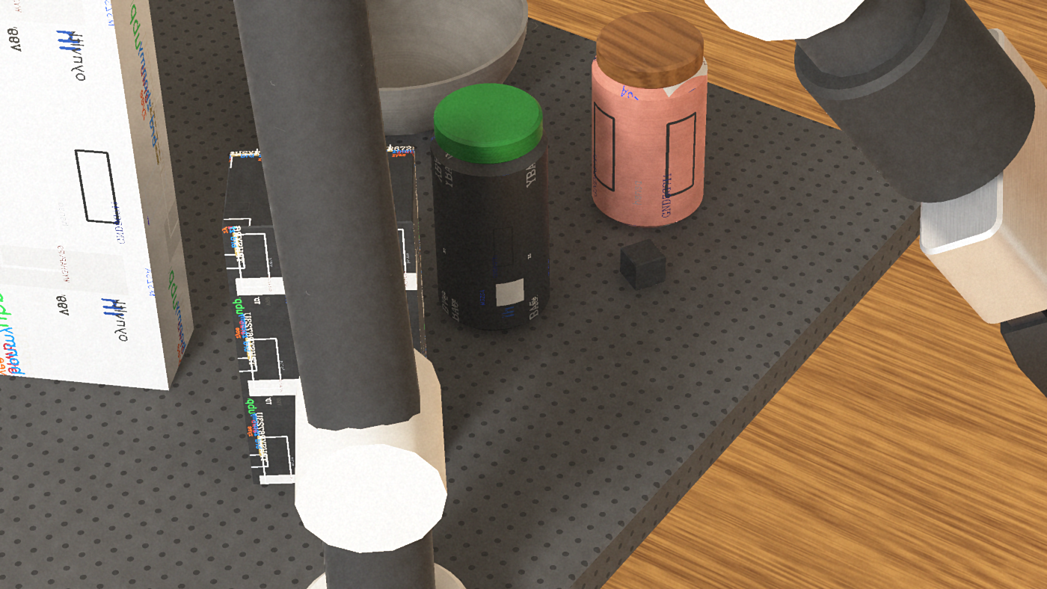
What's the depth to the block near (642, 264)?
The block near (642, 264) sits about 4.7 ft away.
Point (429, 89) or point (1037, 97), farther from camera?
Looks like point (429, 89).
Distance of the jar near (648, 119) from the lens?
Roughly 4.6 ft.
Tell me if point (513, 99) is beyond 3 ft from the camera. (yes/no)
Yes
What's the distance between the jar near (648, 119) and the block near (642, 264)?
I get 0.3 ft.
what is distance of point (252, 267) to the camera
That's 4.0 ft.
Range to point (384, 552)?
3.7 ft, roughly.
